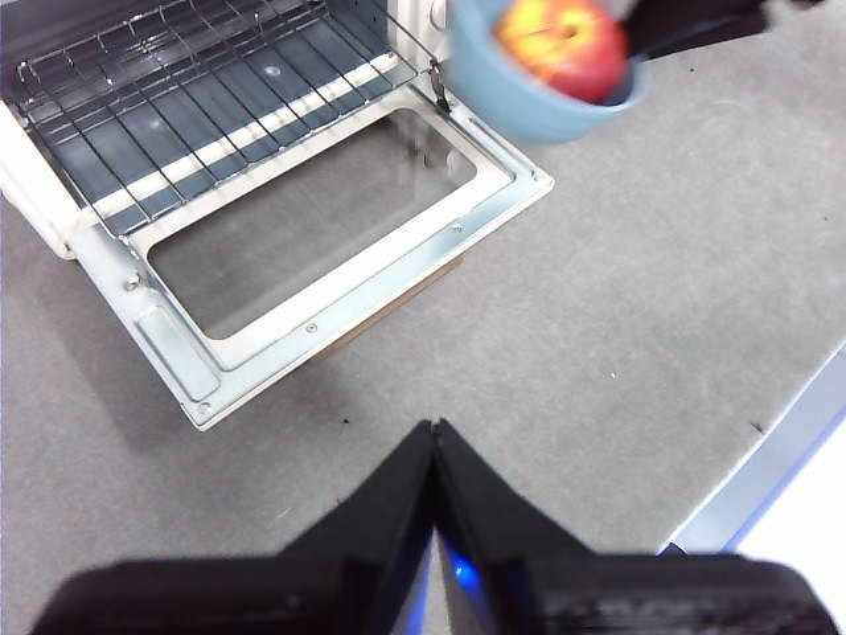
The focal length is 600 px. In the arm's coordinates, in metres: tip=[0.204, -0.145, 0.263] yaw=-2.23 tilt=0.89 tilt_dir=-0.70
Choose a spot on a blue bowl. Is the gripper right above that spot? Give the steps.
Blue bowl: at (524, 109)
Spot straight below the gripper: (414, 600)
Offset right in the image ≈ 0.056 m
Offset up in the image ≈ 0.237 m
Image right, in the arm's axes = (cos(yaw), sin(yaw)) = (cos(-2.23), sin(-2.23)) = (-0.612, -0.790)
Image up, in the arm's axes = (-sin(yaw), cos(yaw)) = (0.790, -0.612)
Move = offset right × image right + offset up × image up = 0.056 × (-0.612, -0.790) + 0.237 × (0.790, -0.612) = (0.153, -0.189) m
Target = tip + move = (0.204, -0.145) + (0.153, -0.189) = (0.357, -0.334) m
Length of the move = √(0.153² + (-0.189)²) = 0.243 m
Lined up (within 0.02 m)? 0.243 ≥ 0.02, so no
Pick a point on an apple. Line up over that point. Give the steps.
Apple: at (569, 42)
Spot straight below the gripper: (414, 600)
Offset right in the image ≈ 0.079 m
Offset up in the image ≈ 0.259 m
Image right, in the arm's axes = (cos(yaw), sin(yaw)) = (cos(-2.23), sin(-2.23)) = (-0.612, -0.790)
Image up, in the arm's axes = (-sin(yaw), cos(yaw)) = (0.790, -0.612)
Move = offset right × image right + offset up × image up = 0.079 × (-0.612, -0.790) + 0.259 × (0.790, -0.612) = (0.156, -0.221) m
Target = tip + move = (0.204, -0.145) + (0.156, -0.221) = (0.360, -0.366) m
Length of the move = √(0.156² + (-0.221)²) = 0.271 m
Already lined up (within 0.02 m)? 0.271 ≥ 0.02, so no
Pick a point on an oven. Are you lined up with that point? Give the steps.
Oven: at (257, 168)
Spot straight below the gripper: (414, 600)
Offset right in the image ≈ -0.119 m
Offset up in the image ≈ 0.283 m
Image right, in the arm's axes = (cos(yaw), sin(yaw)) = (cos(-2.23), sin(-2.23)) = (-0.612, -0.790)
Image up, in the arm's axes = (-sin(yaw), cos(yaw)) = (0.790, -0.612)
Move = offset right × image right + offset up × image up = -0.119 × (-0.612, -0.790) + 0.283 × (0.790, -0.612) = (0.296, -0.079) m
Target = tip + move = (0.204, -0.145) + (0.296, -0.079) = (0.500, -0.224) m
Length of the move = √(0.296² + (-0.079)²) = 0.306 m
Lined up (within 0.02 m)? 0.306 ≥ 0.02, so no
